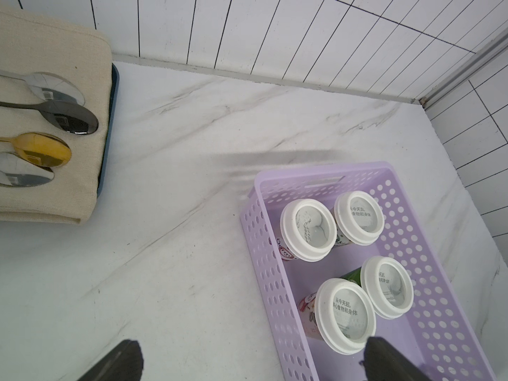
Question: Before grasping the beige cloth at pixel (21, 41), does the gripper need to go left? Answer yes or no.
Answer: Yes.

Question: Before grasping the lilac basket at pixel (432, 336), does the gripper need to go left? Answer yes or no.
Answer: No.

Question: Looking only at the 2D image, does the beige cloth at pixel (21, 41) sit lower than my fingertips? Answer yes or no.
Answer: No.

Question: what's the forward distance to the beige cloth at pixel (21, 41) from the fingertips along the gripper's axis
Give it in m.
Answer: About 0.27 m.

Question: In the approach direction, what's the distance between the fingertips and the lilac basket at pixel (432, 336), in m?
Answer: About 0.17 m.

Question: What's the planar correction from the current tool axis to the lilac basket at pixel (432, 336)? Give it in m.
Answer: Right: 0.28 m, then down: 0.22 m.

